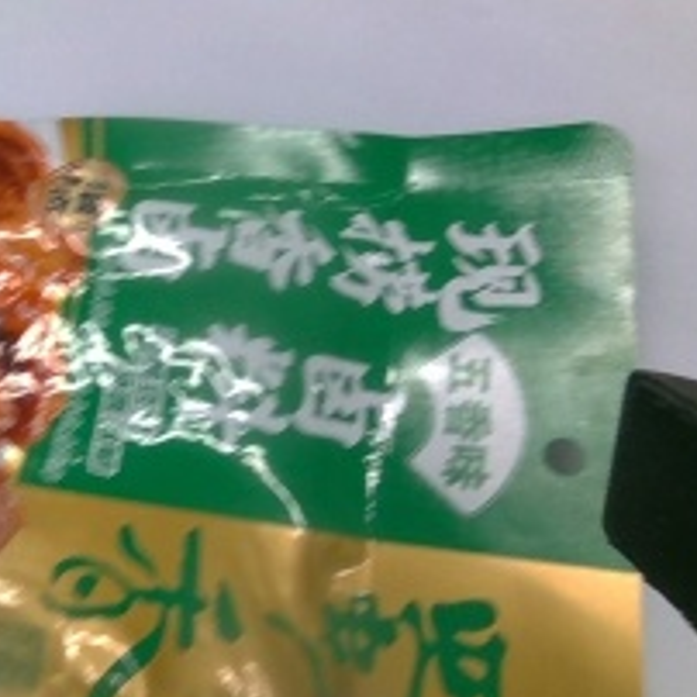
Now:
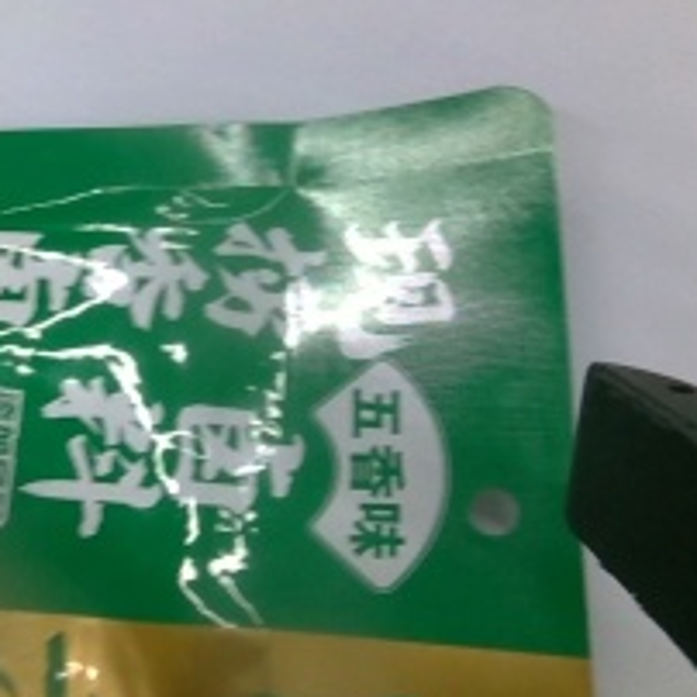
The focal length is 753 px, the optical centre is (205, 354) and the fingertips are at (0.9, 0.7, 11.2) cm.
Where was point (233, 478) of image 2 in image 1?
[347, 416]
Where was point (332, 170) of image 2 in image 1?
[443, 178]
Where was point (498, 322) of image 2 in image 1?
[578, 311]
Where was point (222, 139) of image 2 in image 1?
[351, 145]
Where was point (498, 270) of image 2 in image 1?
[580, 270]
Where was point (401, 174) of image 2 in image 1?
[501, 186]
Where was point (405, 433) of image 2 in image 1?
[492, 391]
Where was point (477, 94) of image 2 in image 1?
[571, 127]
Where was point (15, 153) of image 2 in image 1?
[173, 138]
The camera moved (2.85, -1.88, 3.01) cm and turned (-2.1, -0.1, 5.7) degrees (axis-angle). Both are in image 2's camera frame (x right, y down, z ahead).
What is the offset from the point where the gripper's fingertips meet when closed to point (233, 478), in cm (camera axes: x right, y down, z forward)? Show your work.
Same point in image 1: (347, 416)
Lens distortion: small
Corrected for the turn = (347, 416) rotated by (2.1, 0.1, -5.7) degrees = (352, 374)
Parallax in x = 352 - 233 = 119 px
Pixels from centre = 352 - 205 = 147 px
Depth = (focal length × move right - pixels from centre × move ahead) / parallax = (753 × 2.85 - 147 × 3.01) / 119 = (2146.05 - 442.47) / 119 = 1703.58 / 119 = 14.3 cm
Right of the camera = (x - centre x) × depth / focal length = (233 - 205) × 14.3 / 753 = 0.5 cm
Down from the camera = (y - centre y) × depth / focal length = (478 - 354) × 14.3 / 753 = 2.4 cm
Offset = (right, down, depth) - fingertips = (0.5, 2.4, 14.3) - (0.9, 0.7, 11.2) = (-0.4, 1.7, 3.1) cm
Is that point where the fingertips would close? no
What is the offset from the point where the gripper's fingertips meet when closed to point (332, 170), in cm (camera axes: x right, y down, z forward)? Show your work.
Same point in image 1: (443, 178)
Lens distortion: small
Corrected for the turn = (443, 178) rotated by (2.1, 0.1, -5.7) degrees = (427, 125)
Parallax in x = 427 - 332 = 95 px
Pixels from centre = 427 - 205 = 222 px
Depth = (focal length × move right - pixels from centre × move ahead) / parallax = (753 × 2.85 - 222 × 3.01) / 95 = (2146.05 - 668.22) / 95 = 1477.83 / 95 = 15.6 cm
Right of the camera = (x - centre x) × depth / focal length = (332 - 205) × 15.6 / 753 = 2.6 cm
Down from the camera = (y - centre y) × depth / focal length = (170 - 354) × 15.6 / 753 = -3.8 cm
Offset = (right, down, depth) - fingertips = (2.6, -3.8, 15.6) - (0.9, 0.7, 11.2) = (1.7, -4.5, 4.4) cm
Is that point where the fingertips would close? no
